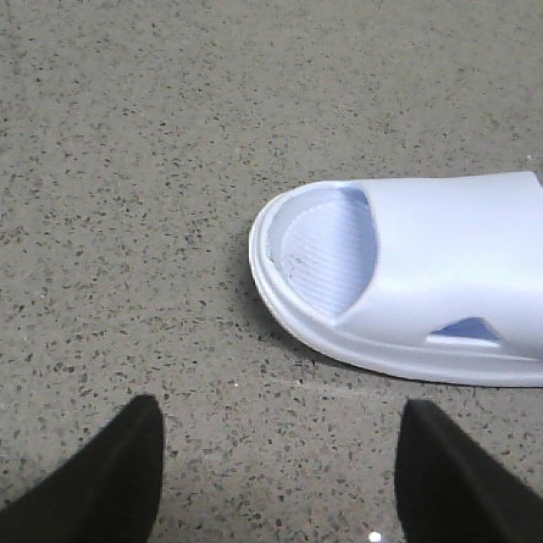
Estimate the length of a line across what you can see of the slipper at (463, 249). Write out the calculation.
True size ≈ 9.0 cm
Opposite edges: (460, 383), (466, 177)
Size in the image = √((466 - 460)² + (383 - 177)²) = 206 px
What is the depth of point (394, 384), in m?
0.255
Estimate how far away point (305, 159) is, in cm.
32.5
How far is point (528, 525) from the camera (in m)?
0.075
